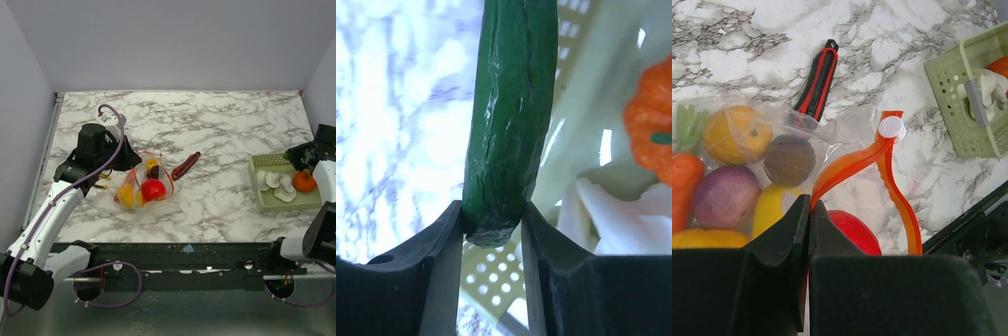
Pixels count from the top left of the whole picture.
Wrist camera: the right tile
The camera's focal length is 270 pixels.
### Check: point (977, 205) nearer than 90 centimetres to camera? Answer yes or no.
yes

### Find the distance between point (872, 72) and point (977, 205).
34.7 centimetres

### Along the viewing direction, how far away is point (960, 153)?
54.0 centimetres

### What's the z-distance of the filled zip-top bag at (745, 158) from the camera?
28.1 centimetres

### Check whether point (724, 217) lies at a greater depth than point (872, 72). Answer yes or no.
no

